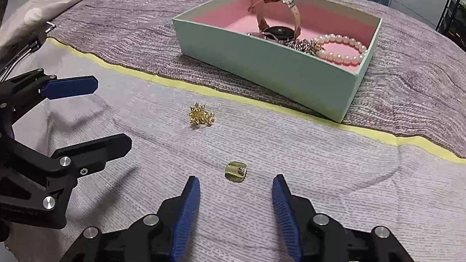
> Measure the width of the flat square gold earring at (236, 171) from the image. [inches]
Something like 0.6 in.
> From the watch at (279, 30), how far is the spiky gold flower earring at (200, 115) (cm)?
The distance is about 15.6 cm.
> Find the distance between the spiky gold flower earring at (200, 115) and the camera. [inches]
I'd estimate 6.4 in.
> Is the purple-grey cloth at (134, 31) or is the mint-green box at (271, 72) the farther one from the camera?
The purple-grey cloth, by depth.
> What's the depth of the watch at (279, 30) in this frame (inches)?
Maybe 9.4 in.
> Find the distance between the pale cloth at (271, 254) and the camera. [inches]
That's 3.8 in.
